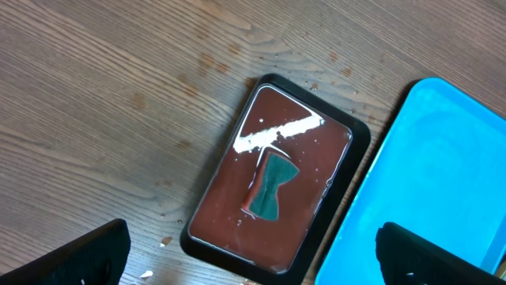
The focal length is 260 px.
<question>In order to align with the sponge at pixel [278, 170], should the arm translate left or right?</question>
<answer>right</answer>
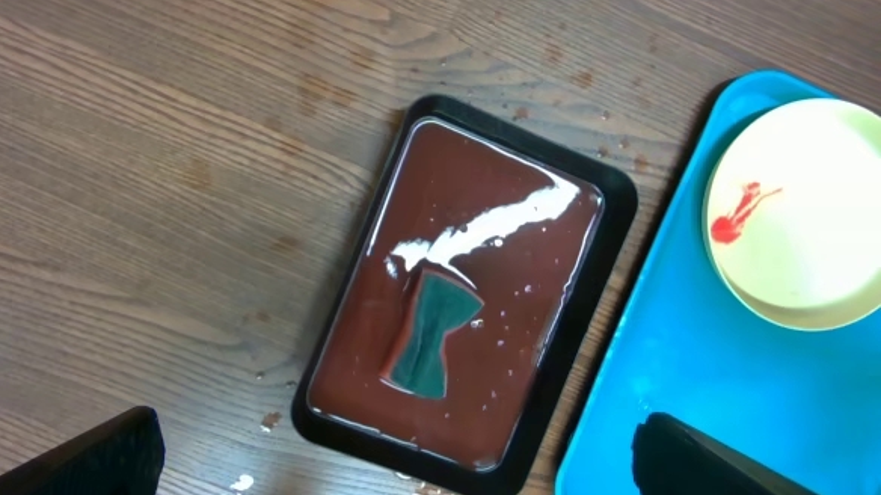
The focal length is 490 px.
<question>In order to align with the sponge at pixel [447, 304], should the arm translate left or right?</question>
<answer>right</answer>
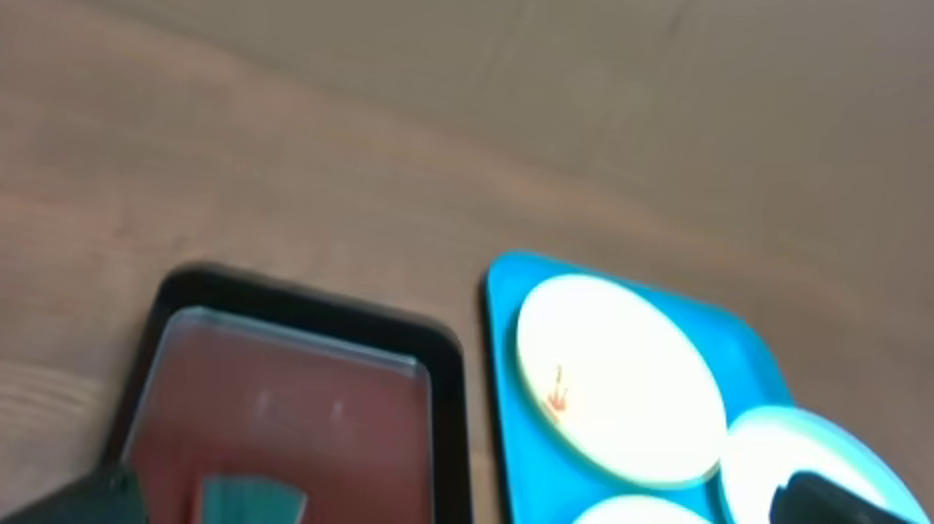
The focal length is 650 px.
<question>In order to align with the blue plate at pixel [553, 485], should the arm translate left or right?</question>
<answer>right</answer>
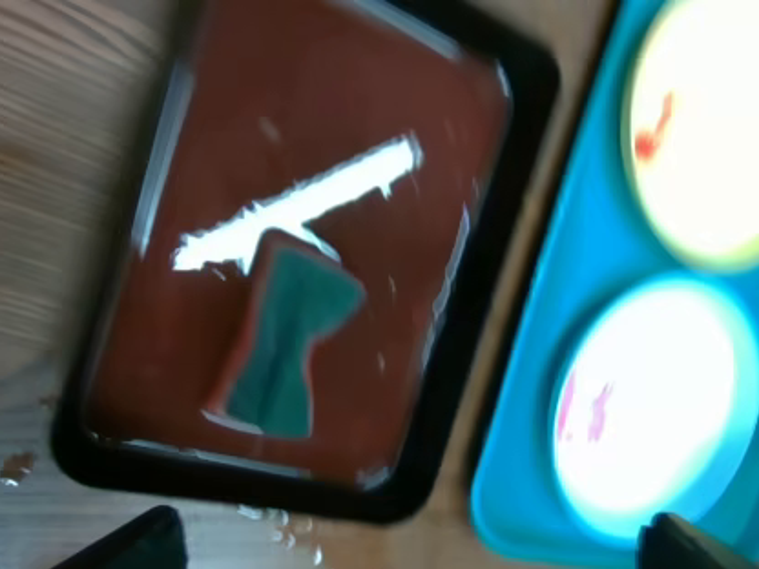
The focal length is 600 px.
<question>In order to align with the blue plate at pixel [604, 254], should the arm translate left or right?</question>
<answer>right</answer>
